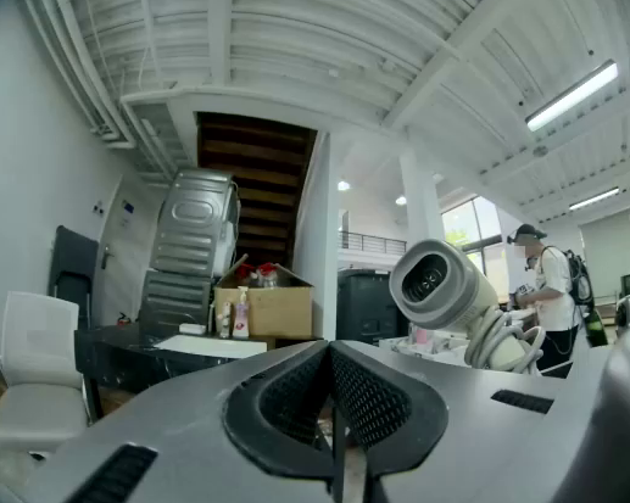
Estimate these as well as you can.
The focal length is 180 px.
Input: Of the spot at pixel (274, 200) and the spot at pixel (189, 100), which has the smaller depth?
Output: The spot at pixel (189, 100) is closest.
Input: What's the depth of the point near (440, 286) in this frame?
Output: It's 10.7 centimetres away.
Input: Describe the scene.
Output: A gripper with black textured fingers is in the foreground of a white room with exposed ceiling beams. Behind it are a dark table, an open box holding some items, metallic stacked units and the underside of a wooden staircase. On the right, a person in a dark cap and white top stands near a pale rounded device with a coiled hose or cable.
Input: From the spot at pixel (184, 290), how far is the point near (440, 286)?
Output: 140.7 centimetres
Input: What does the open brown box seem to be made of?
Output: Cardboard.
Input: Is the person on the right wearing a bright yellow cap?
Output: No, the person's cap is dark.
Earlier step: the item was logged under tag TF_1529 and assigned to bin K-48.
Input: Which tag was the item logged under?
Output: The item was logged under tag TF_1529.
